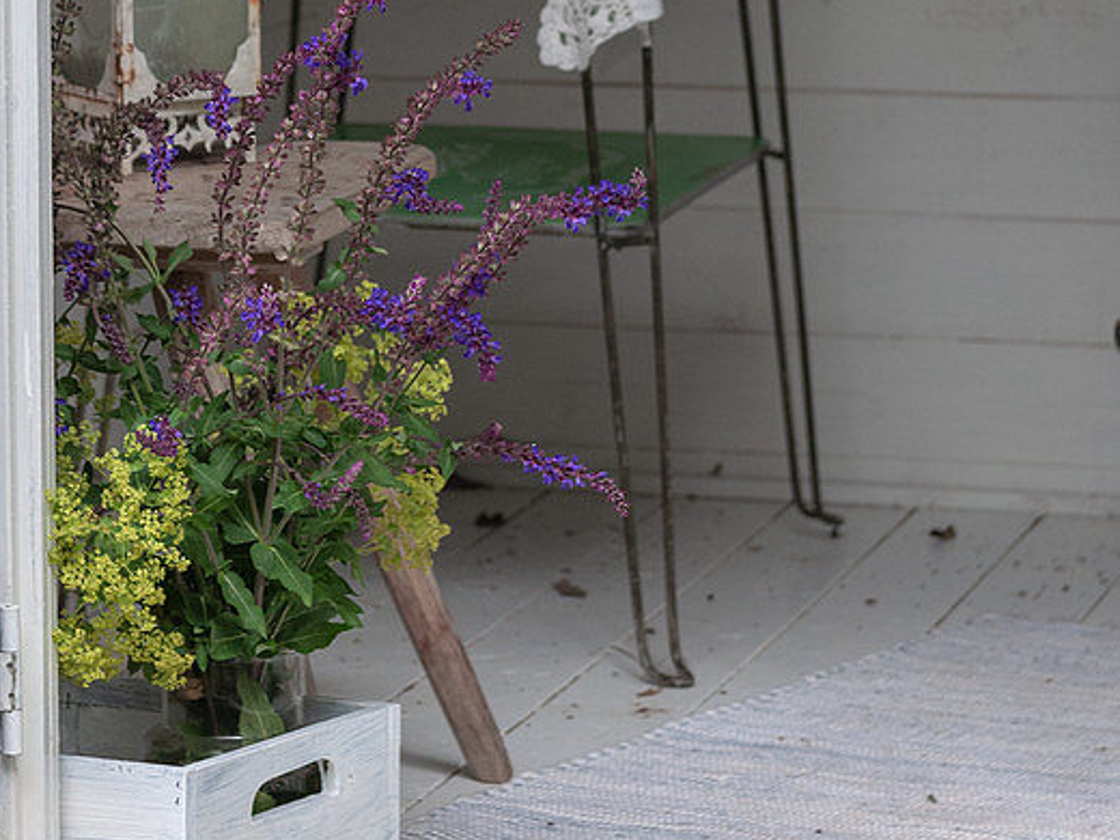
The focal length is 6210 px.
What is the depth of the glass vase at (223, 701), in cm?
501.5
